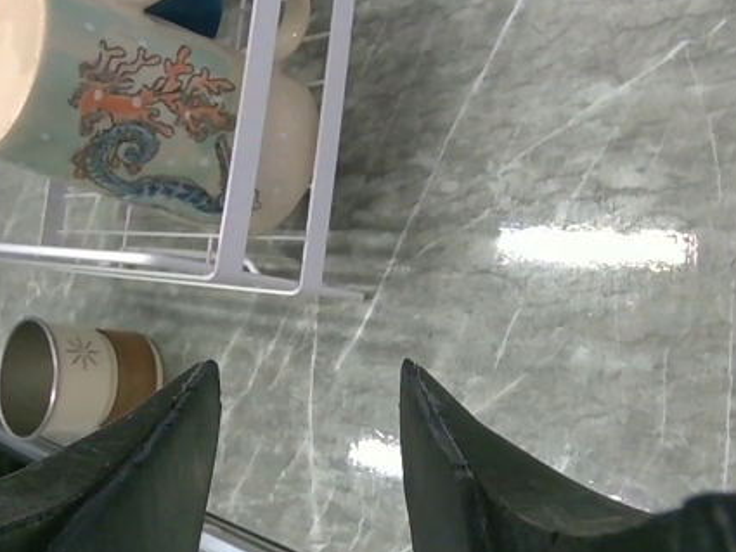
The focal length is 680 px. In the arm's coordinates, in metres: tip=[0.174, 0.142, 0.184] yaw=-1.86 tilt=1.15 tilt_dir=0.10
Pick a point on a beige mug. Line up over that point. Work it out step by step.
Beige mug: at (127, 108)
Where the gripper would land: (599, 383)
Error right in the image ≈ -0.121 m
Error up in the image ≈ 0.104 m
Image right, in the arm's axes = (cos(yaw), sin(yaw)) = (cos(-1.86), sin(-1.86)) = (-0.285, -0.958)
Image up, in the arm's axes = (-sin(yaw), cos(yaw)) = (0.958, -0.285)
Move = error right · image right + error up · image up = -0.121 · (-0.285, -0.958) + 0.104 · (0.958, -0.285) = (0.134, 0.086) m
Target = tip + move = (0.174, 0.142) + (0.134, 0.086) = (0.308, 0.228) m
Length of the move = √(0.134² + 0.086²) = 0.159 m
Lined up before moving (within 0.02 m)? 0.159 ≥ 0.02, so no
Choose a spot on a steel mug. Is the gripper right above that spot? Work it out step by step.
Steel mug: at (83, 378)
Where the gripper would land: (599, 383)
Error right in the image ≈ -0.288 m
Error up in the image ≈ 0.002 m
Image right, in the arm's axes = (cos(yaw), sin(yaw)) = (cos(-1.86), sin(-1.86)) = (-0.285, -0.958)
Image up, in the arm's axes = (-sin(yaw), cos(yaw)) = (0.958, -0.285)
Move = error right · image right + error up · image up = -0.288 · (-0.285, -0.958) + 0.002 · (0.958, -0.285) = (0.084, 0.275) m
Target = tip + move = (0.174, 0.142) + (0.084, 0.275) = (0.258, 0.417) m
Length of the move = √(0.084² + 0.275²) = 0.288 m
Lined up (within 0.02 m)? 0.288 ≥ 0.02, so no
